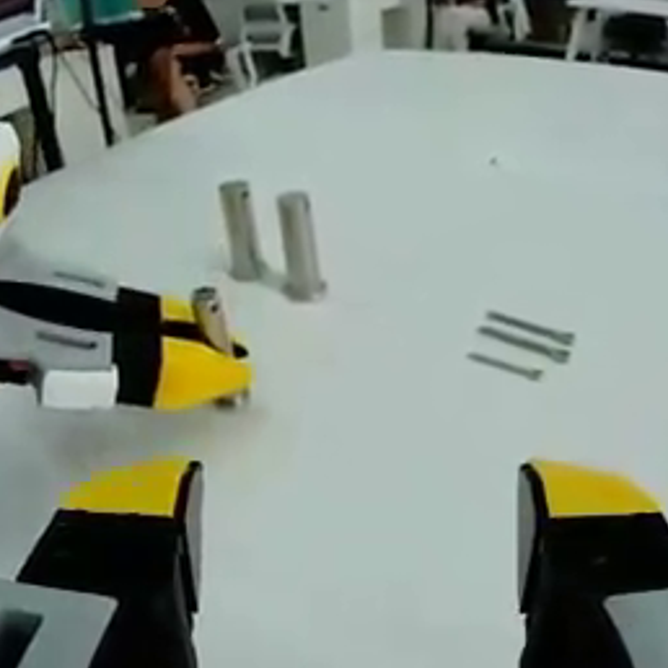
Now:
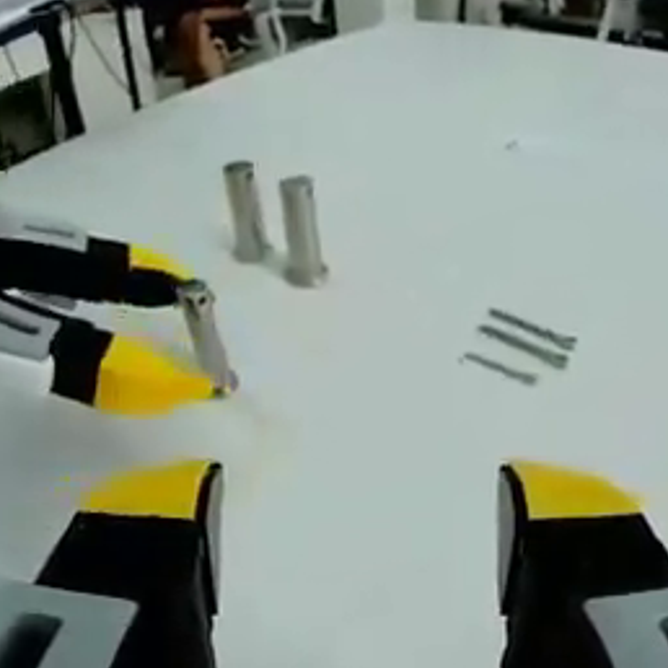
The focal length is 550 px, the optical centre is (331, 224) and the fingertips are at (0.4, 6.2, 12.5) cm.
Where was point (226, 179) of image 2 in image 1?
[221, 199]
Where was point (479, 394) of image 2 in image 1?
[483, 392]
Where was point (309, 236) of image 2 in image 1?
[307, 252]
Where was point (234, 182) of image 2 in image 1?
[229, 202]
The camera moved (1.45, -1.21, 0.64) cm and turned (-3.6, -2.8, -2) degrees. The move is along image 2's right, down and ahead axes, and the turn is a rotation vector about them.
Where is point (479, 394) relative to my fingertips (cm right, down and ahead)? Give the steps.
In image 1: (483, 392)
Lens distortion: large, but it mostly cancels out here
With the camera's turn undone = (483, 392) rotated by (3.6, 2.8, 2) degrees = (504, 363)
Disparity in y = 363 − 394 = -31 px
Pixels from centre = 363 − 224 = 139 px
Depth = (focal length × move down − pixels from centre × move ahead) ÷ disparity = (550 × (-1.21) − 139 × 0.64) ÷ (-31) = (-665.5 − 88.96) ÷ (-31) = -754.46 ÷ (-31) = 24.3 cm
Right of the camera ≈ 7.0 cm
Down from the camera ≈ 8.0 cm
Offset = (right, down, depth) − fingertips = (7.0, 8.0, 24.3) − (0.4, 6.2, 12.5) = (6.6, 1.8, 11.8) cm
If I closed now, would that point be between the fingertips? no
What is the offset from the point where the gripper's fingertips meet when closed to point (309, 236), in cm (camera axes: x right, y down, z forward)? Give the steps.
In image 1: (307, 252)
Lens distortion: small
With the camera's turn undone = (307, 252) rotated by (3.6, 2.8, 2) degrees = (334, 217)
Disparity in x = 334 − 309 = 25 px
Pixels from centre = 334 − 331 = 3 px
Depth = (focal length × move right − pixels from centre × move ahead) ÷ disparity = (550 × 1.45 − 3 × 0.64) ÷ 25 = (797.5 − 1.92) ÷ 25 = 795.58 ÷ 25 = 31.8 cm
Right of the camera = (x − centre x) × depth ÷ focal length = (309 − 331) × 31.8 ÷ 550 = -1.3 cm
Down from the camera = (y − centre y) × depth ÷ focal length = (236 − 224) × 31.8 ÷ 550 = 0.7 cm
Offset = (right, down, depth) − fingertips = (-1.3, 0.7, 31.8) − (0.4, 6.2, 12.5) = (-1.7, -5.5, 19.3) cm
If I closed now, would that point be between the fingertips? no
